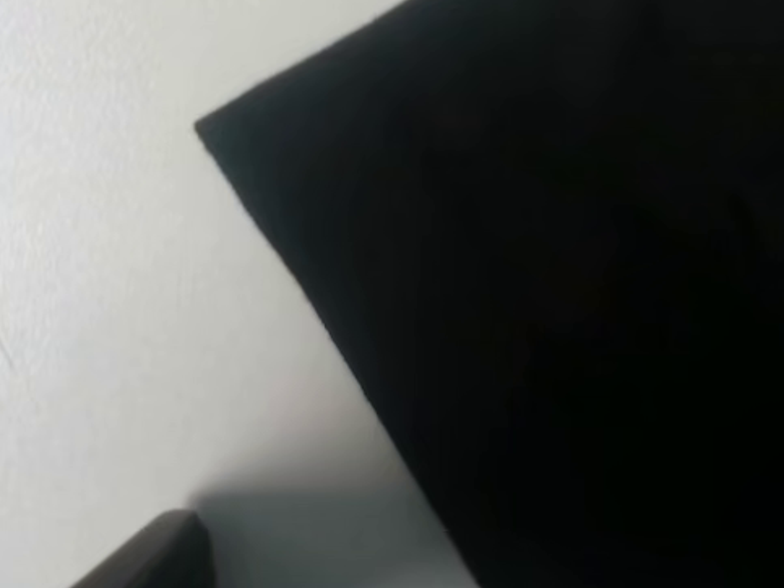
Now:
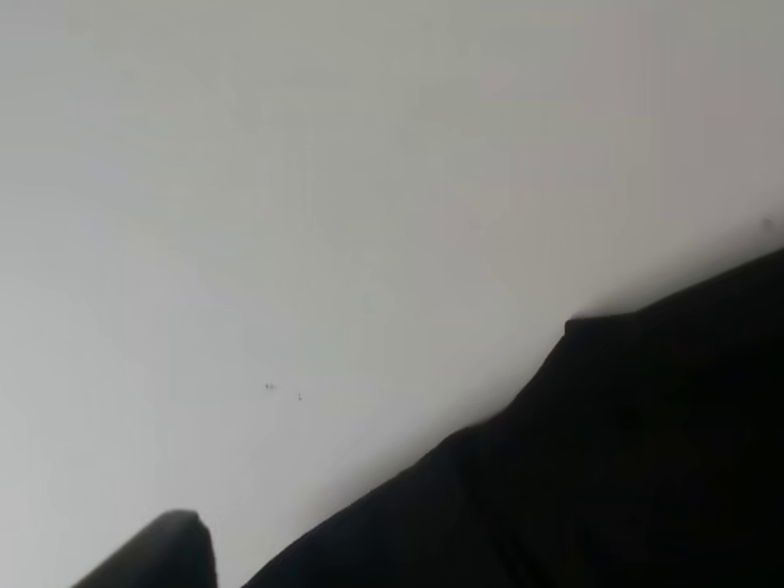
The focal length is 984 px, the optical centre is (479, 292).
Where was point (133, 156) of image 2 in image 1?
out of view
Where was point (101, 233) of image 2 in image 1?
out of view
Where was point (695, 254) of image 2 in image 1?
out of view
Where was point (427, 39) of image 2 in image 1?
out of view
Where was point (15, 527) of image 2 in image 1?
out of view
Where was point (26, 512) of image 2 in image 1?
out of view
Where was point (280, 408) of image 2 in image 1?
out of view
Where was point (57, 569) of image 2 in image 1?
out of view
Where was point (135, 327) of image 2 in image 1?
out of view
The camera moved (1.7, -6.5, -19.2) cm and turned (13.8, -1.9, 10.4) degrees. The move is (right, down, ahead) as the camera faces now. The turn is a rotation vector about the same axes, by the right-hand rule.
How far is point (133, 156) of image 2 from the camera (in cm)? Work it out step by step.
In image 1: out of view, so can't triangulate
Estimated depth ≈ 29.1 cm
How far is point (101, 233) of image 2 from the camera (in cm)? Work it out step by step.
In image 1: out of view, so can't triangulate
Estimated depth ≈ 29.3 cm
